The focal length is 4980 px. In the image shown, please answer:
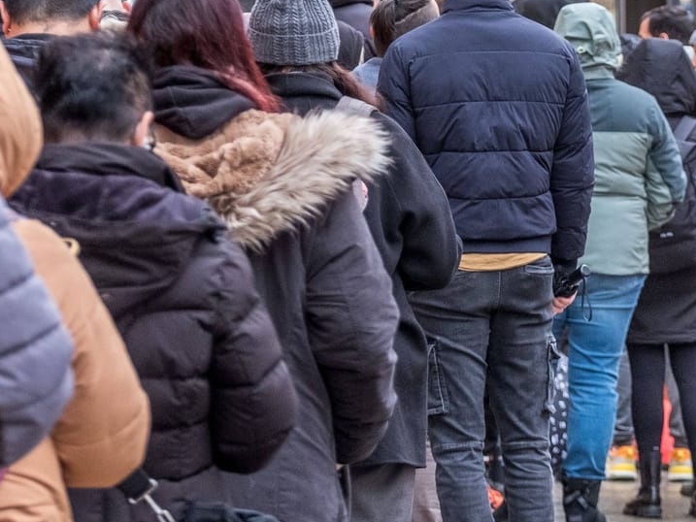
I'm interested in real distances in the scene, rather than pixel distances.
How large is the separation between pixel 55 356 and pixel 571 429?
40.0 ft

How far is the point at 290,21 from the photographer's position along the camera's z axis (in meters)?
10.3

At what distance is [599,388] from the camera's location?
17660 mm

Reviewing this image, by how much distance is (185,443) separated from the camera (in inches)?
296

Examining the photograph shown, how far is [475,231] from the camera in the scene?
1361cm

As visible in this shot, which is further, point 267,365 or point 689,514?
point 689,514

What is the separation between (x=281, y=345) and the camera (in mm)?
8701

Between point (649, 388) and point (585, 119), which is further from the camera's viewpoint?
point (649, 388)

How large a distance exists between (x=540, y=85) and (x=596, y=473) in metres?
4.63

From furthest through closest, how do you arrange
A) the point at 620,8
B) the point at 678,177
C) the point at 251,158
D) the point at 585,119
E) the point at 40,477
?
the point at 620,8 > the point at 678,177 > the point at 585,119 > the point at 251,158 > the point at 40,477

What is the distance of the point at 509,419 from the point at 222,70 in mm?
5270

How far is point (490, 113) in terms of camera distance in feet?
45.5

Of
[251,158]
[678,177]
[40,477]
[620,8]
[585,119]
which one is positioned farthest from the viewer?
[620,8]

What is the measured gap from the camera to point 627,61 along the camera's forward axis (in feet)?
60.6

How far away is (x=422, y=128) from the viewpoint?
14042 millimetres

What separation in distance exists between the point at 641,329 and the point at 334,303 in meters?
9.80

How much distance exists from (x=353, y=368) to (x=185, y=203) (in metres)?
1.57

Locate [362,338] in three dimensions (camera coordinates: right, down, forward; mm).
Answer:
(26, 137, 8867)

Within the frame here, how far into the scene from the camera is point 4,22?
35.4ft

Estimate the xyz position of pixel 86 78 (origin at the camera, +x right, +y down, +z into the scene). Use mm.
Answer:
(-387, -271, 7385)

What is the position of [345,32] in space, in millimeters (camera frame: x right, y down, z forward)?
(-8, -638, 13896)

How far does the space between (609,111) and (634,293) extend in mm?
677

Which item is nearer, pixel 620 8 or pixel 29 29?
pixel 29 29
